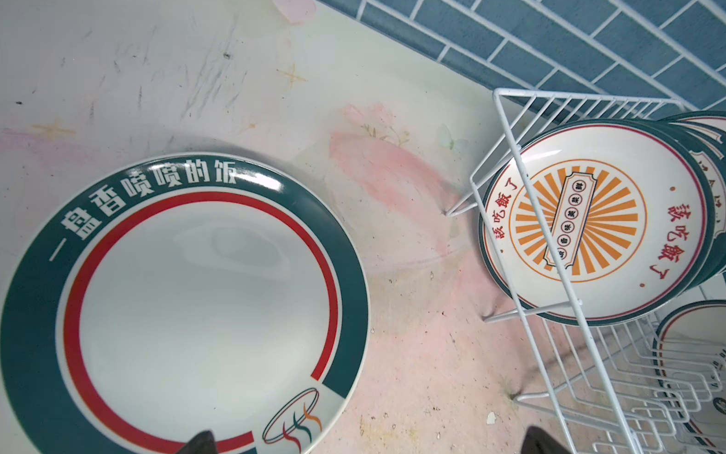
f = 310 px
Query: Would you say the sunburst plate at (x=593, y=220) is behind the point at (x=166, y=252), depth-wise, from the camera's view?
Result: yep
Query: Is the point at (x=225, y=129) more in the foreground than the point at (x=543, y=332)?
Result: yep
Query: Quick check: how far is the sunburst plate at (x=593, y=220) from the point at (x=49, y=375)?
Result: 0.420 m
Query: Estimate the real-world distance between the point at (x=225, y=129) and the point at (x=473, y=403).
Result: 0.325 m
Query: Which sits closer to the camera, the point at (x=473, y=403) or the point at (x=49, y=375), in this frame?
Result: the point at (x=49, y=375)
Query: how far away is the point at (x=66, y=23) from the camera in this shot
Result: 0.272 m
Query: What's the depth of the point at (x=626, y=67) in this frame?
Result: 0.451 m
